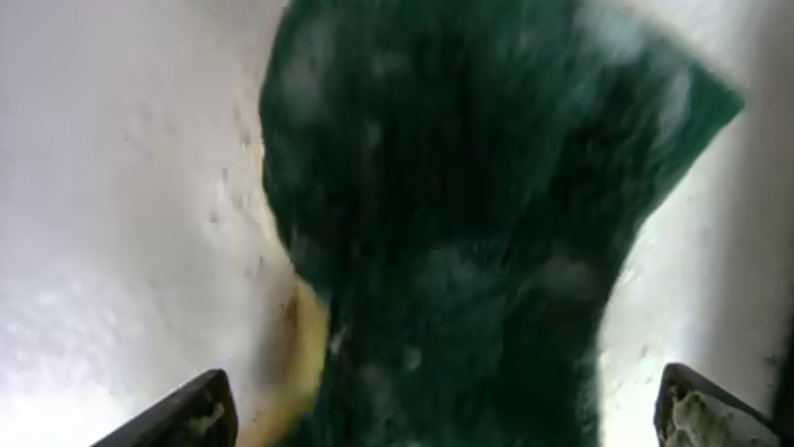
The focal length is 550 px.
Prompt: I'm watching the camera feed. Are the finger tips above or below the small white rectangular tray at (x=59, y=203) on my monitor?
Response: The finger tips appear below the small white rectangular tray at (x=59, y=203) in the camera image.

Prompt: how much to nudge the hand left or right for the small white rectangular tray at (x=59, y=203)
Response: Maybe 6.8 cm to the left.

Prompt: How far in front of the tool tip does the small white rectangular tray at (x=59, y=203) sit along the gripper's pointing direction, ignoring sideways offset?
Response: 1.6 cm ahead.

